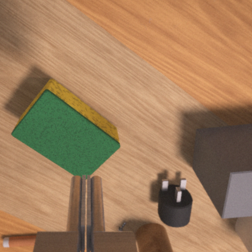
How far left/right, up/down and in/out from the fingertips is the cylinder? Round it. Write numbers in words.
right: nine centimetres / down: nineteen centimetres / forward: ten centimetres
Measure the sideways offset of the sponge @ (66, 131) from the jaws. Round it. Write numbers in words.
left: two centimetres
Lateral offset, tool tip to the charger? Round it. Write numbers in words.
right: ten centimetres
Specify the displacement of the fingertips to the marker, resolved along the gripper's left-right, up-down and forward-back axes. Round it. Write numbers in words.
left: ten centimetres / down: twenty-one centimetres / forward: thirteen centimetres
How far left or right of the fingertips is the bolt? Round it. Write numbers in words.
right: five centimetres
Tool tip moves 30 centimetres along its heading. Still short of the charger afterwards? Reply YES or NO.
NO
